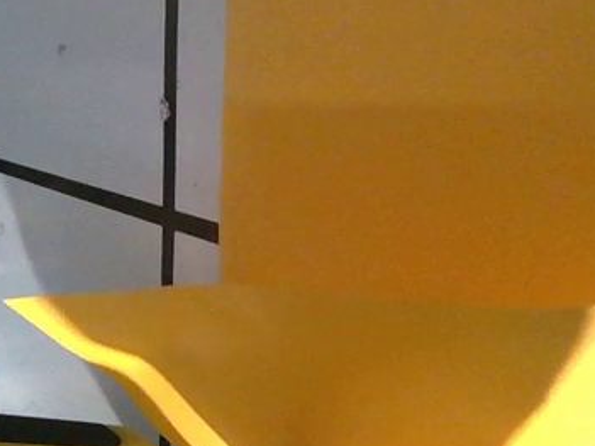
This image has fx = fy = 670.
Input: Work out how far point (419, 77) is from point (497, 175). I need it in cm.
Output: approximately 1.7 cm
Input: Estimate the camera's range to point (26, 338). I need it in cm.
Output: approximately 18.5 cm
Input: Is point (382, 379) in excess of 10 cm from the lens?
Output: no
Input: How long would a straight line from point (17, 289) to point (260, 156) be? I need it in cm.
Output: approximately 10.8 cm
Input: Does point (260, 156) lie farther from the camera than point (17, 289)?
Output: no
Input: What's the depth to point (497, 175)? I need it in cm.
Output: approximately 8.3 cm
